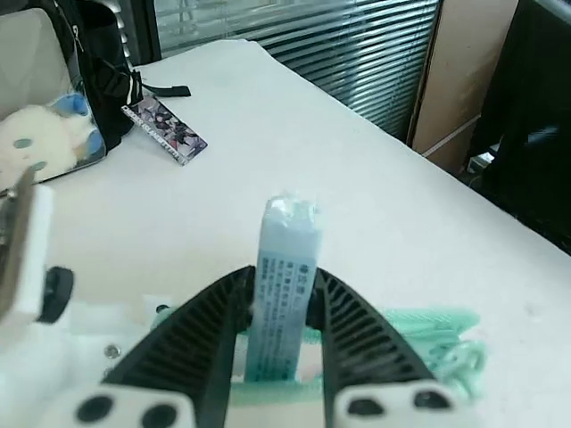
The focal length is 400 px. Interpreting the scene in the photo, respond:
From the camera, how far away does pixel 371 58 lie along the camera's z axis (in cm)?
113.3

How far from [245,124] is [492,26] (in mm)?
1079

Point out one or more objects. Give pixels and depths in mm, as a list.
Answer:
- plush toy (41, 138): 413 mm
- printed card (166, 127): 513 mm
- black bag (88, 63): 428 mm

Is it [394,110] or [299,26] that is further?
[394,110]

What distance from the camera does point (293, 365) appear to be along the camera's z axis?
13.8 cm

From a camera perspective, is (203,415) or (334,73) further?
(334,73)

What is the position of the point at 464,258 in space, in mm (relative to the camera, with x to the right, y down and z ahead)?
(190, 49, 453)

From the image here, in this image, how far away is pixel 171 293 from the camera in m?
0.382

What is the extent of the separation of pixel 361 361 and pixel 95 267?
0.366 meters

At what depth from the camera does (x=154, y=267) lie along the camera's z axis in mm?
400

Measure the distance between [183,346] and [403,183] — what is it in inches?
18.76

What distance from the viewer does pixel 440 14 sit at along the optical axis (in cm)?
102.9

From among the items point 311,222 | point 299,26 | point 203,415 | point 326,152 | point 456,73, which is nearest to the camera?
point 203,415

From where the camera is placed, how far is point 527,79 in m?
0.568

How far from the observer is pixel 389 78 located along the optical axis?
1238 millimetres

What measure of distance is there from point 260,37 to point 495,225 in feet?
2.029

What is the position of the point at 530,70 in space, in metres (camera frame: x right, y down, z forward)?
(0.323, -0.197, 0.553)

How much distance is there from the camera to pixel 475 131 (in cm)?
159.3
